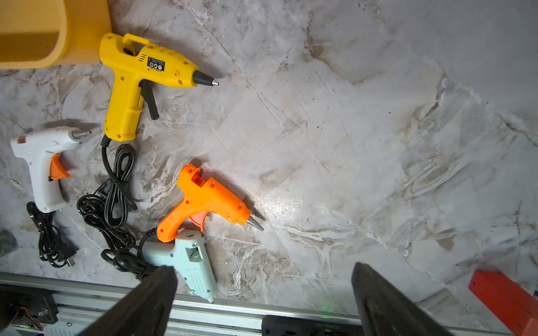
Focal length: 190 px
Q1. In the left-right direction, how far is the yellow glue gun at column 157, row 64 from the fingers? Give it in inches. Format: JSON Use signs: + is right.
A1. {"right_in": -4.6}

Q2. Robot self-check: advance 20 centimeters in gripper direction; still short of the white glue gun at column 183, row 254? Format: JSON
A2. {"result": false}

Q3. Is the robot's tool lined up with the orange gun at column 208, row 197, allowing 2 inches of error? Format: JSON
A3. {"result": false}

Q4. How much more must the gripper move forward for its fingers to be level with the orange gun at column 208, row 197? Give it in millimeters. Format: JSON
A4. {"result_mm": 132}

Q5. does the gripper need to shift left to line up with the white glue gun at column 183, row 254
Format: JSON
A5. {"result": true}

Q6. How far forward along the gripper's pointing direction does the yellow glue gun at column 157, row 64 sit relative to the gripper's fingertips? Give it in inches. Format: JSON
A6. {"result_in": 6.3}

